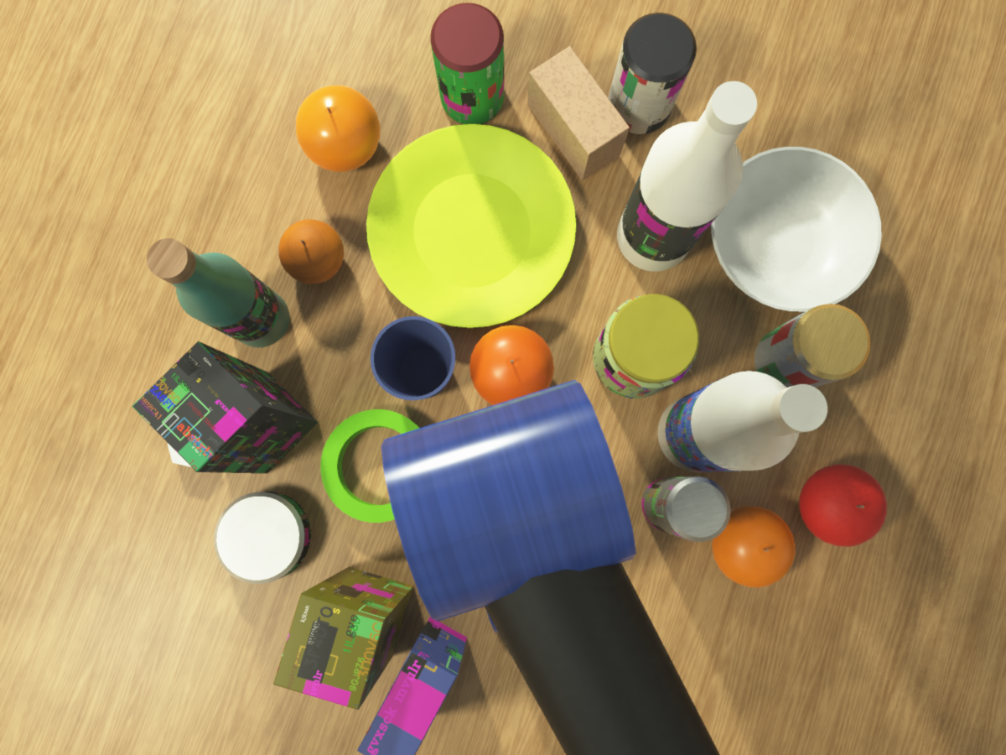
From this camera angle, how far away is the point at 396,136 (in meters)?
0.863

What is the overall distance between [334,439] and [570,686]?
49.3 centimetres

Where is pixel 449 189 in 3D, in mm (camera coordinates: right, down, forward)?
(-54, -192, 852)

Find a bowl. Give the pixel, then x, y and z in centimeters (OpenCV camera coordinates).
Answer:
(798, 230), at (29.9, -14.9, 84.5)

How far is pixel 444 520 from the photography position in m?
0.328

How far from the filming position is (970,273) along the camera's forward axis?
33.19 inches

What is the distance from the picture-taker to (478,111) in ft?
2.717

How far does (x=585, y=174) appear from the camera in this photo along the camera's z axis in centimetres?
84.3

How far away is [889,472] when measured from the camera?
32.27 inches

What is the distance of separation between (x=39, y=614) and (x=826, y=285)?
82.9cm

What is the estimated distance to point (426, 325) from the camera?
2.459ft

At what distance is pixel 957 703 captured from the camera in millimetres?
793

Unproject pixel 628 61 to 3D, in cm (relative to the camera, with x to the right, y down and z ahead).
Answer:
(11.2, -28.2, 74.6)

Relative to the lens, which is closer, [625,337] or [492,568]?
[492,568]

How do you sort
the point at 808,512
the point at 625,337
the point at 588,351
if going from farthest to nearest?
the point at 588,351 > the point at 808,512 > the point at 625,337

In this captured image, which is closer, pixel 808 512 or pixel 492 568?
pixel 492 568

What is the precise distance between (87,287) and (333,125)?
0.304 metres

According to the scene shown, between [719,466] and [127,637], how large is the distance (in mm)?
580
